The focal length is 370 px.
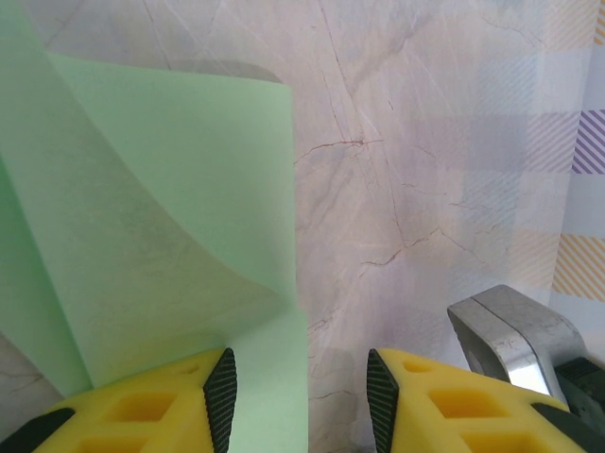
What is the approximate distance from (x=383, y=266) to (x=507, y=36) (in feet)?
0.580

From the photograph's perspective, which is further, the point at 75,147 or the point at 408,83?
the point at 408,83

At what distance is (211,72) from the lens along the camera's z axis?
83mm

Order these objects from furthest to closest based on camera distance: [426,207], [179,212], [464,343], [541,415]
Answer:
[426,207] → [464,343] → [179,212] → [541,415]

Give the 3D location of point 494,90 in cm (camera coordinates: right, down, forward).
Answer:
(11.8, -8.2, 22.0)

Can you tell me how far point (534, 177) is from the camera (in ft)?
1.080

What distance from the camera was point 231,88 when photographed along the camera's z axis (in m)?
0.087

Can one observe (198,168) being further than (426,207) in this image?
No

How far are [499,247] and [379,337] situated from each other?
0.557ft

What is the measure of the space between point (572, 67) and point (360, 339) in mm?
415

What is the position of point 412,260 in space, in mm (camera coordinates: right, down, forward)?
(53, 15, 172)

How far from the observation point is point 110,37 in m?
0.067

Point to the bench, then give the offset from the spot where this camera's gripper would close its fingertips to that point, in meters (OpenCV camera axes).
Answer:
(425,142), offset (0.056, -0.073, 0.071)

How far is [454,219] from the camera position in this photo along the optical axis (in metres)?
0.201

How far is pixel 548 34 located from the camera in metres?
0.294

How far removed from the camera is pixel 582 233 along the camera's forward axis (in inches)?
20.31

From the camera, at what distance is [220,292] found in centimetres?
9.4

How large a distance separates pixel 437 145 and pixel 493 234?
0.406ft
